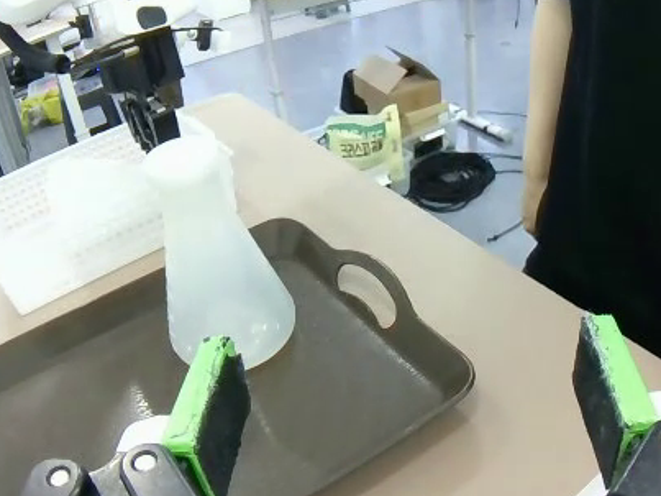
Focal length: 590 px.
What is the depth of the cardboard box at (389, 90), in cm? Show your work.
Actual size ≈ 27.6 cm
Opposite edges: (368, 108), (422, 65)
Size in the image = sqrt((422 - 368)^2 + (108 - 65)^2) = 69 px
Distance from the camera = focal length * actual size / size in the image = 590 * 27.6 / 69 = 236.0 cm
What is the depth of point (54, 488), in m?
0.079
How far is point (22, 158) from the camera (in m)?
2.208
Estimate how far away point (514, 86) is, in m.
3.138
